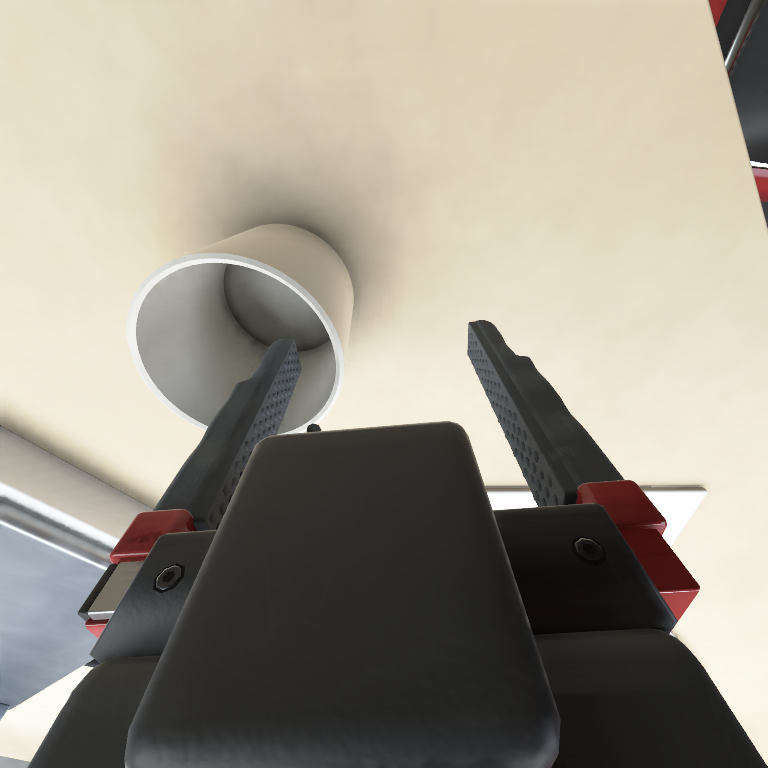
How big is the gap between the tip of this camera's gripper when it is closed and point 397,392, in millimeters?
109

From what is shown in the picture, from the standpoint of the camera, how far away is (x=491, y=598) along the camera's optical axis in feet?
0.098

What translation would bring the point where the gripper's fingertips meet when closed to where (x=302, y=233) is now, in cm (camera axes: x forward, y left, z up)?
(2.8, 4.4, 6.6)

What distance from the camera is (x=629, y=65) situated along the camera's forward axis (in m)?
0.173

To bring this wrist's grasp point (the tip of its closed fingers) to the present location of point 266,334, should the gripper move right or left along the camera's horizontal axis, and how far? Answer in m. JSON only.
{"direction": "left", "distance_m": 0.079}

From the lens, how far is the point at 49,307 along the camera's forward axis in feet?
0.773

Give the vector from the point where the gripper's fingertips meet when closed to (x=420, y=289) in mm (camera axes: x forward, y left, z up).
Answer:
(63, -25, 44)

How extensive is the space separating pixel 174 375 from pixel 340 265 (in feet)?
0.348

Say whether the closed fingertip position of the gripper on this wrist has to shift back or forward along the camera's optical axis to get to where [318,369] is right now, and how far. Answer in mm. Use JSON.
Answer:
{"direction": "forward", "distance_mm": 46}

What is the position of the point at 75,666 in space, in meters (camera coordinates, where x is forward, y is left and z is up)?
(0.402, 0.353, -0.323)

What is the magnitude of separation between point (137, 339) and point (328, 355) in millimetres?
100

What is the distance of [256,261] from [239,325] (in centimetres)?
11.9

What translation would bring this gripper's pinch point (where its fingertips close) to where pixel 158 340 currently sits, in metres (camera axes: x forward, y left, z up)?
(-0.007, 0.102, 0.002)

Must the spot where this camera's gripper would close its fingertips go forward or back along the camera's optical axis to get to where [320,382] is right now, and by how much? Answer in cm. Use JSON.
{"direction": "forward", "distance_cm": 2.7}

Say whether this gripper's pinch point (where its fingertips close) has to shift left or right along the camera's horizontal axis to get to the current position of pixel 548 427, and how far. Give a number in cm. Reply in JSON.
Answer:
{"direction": "right", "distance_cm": 4.5}

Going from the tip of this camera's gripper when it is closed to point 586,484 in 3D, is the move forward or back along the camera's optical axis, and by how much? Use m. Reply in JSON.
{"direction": "back", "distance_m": 0.092}

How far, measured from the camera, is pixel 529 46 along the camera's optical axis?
0.554ft

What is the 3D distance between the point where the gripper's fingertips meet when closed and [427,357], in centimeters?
9.5

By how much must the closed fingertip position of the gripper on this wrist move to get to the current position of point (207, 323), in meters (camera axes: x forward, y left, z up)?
(0.036, 0.101, 0.017)

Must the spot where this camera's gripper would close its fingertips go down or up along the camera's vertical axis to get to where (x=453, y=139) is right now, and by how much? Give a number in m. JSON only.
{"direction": "up", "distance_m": 0.113}
